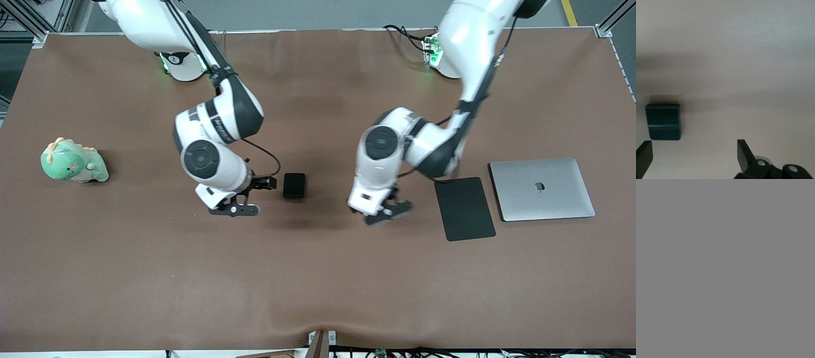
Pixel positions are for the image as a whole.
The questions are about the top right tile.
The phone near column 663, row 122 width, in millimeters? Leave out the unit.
70
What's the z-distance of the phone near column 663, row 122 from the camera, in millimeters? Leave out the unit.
304
